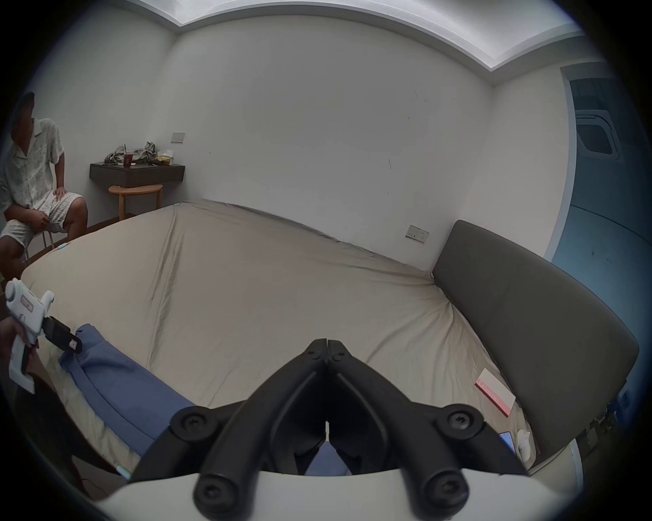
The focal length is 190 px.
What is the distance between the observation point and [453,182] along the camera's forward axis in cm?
118.0

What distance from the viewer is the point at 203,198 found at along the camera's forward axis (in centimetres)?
137.6

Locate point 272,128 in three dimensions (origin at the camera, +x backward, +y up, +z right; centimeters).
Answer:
(-114.4, 95.3, -38.0)

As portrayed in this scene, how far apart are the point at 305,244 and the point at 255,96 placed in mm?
1205

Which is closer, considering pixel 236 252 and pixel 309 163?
pixel 236 252

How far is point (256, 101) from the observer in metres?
1.055

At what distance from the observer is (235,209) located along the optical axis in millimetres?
1333

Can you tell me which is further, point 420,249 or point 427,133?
point 420,249

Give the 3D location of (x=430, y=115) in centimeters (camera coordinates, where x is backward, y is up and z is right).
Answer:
(-100.7, 105.6, 75.7)

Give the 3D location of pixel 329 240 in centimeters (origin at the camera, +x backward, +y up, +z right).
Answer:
(-134.8, 14.6, 2.9)

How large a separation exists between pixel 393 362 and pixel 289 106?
1579 mm

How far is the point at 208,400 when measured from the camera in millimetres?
257

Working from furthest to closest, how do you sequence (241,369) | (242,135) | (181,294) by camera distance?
(242,135) → (181,294) → (241,369)

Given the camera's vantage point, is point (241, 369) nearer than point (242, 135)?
Yes

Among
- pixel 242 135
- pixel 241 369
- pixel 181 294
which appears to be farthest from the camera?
pixel 242 135

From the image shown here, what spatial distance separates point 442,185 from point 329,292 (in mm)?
1189

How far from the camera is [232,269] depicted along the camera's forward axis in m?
0.667

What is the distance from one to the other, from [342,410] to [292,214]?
4.598 feet

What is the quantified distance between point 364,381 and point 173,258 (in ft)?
2.552

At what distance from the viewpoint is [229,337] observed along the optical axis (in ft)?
1.349

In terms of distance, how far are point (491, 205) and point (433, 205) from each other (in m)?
0.447

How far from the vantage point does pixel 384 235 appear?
1.394m

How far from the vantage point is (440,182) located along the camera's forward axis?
1.195 meters
